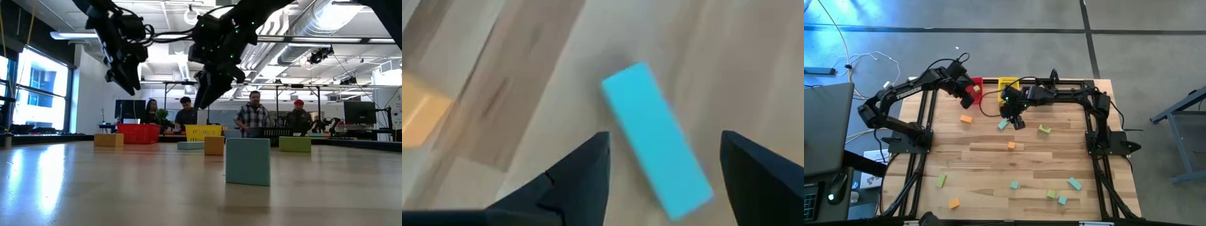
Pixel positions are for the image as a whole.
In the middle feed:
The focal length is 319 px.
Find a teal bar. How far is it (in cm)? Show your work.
Pixel: (657, 140)
Edge pixels: (621, 69), (693, 210)
Apparent size = sqrt((693 - 621)**2 + (210 - 69)**2) = 158 px
Real size ~ 9.1 cm
Depth = focal length * real size / apparent size = 319 * 9.1 / 158 = 18.4 cm
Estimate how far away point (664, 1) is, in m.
0.209
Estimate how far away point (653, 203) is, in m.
0.194
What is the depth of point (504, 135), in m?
0.185
